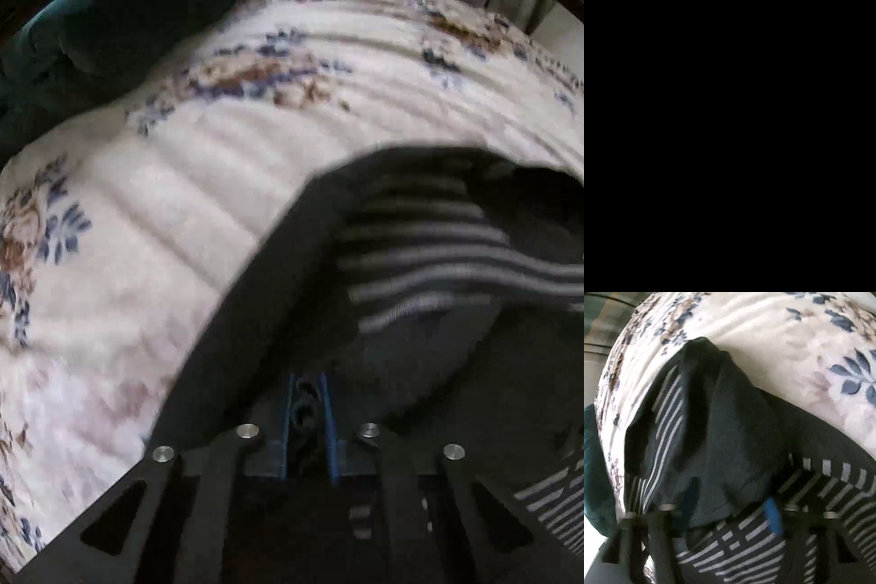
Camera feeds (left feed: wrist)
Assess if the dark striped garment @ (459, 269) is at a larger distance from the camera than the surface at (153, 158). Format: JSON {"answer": false}
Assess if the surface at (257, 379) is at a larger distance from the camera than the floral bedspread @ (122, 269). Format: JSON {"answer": false}
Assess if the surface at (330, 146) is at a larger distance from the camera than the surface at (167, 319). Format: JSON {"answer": true}
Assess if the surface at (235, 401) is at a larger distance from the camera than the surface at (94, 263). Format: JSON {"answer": false}
